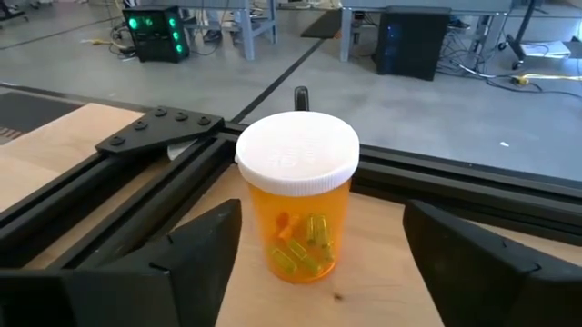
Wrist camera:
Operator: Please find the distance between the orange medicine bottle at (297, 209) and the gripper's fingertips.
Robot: 1.3 cm
